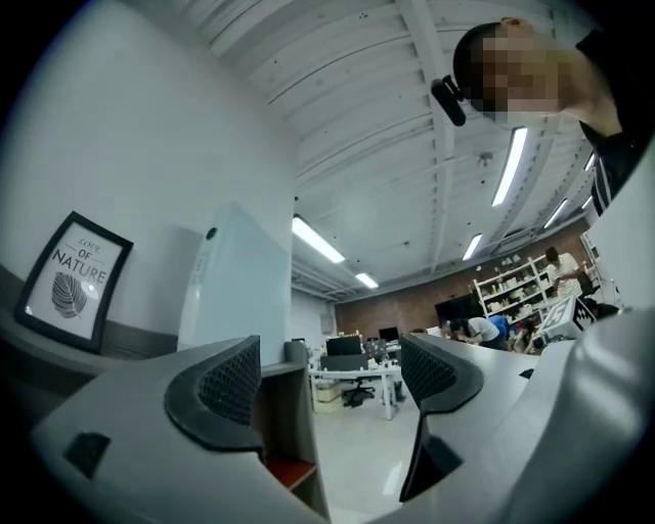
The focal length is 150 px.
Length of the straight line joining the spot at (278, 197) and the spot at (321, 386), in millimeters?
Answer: Approx. 2754 millimeters.
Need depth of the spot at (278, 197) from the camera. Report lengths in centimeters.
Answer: Approx. 66.9 centimeters.
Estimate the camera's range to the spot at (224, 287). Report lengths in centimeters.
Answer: Approx. 23.3 centimeters.
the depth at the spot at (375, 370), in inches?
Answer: Approx. 72.5 inches.
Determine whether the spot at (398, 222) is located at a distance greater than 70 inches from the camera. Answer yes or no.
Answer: Yes.
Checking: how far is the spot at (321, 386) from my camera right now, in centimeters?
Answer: Approx. 211.9 centimeters.
